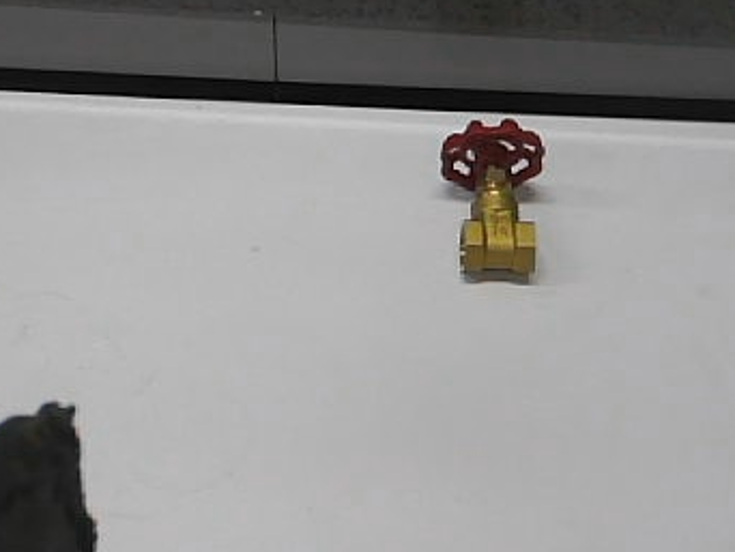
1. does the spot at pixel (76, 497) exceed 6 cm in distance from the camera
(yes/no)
yes
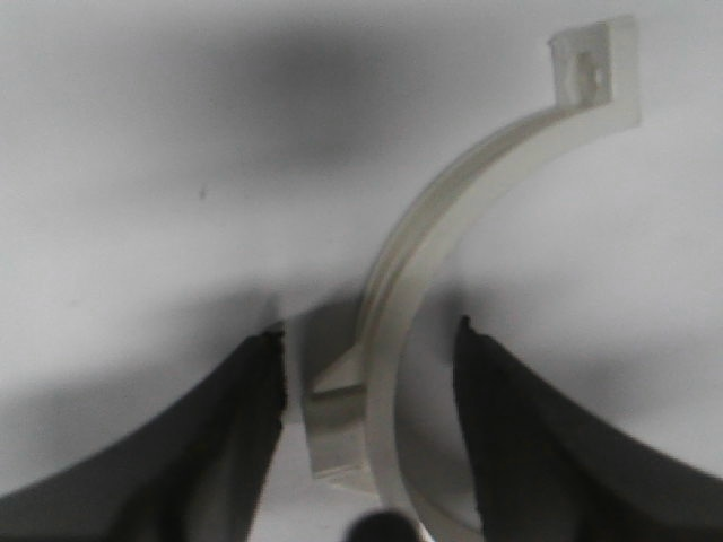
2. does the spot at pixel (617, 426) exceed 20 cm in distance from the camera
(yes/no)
no
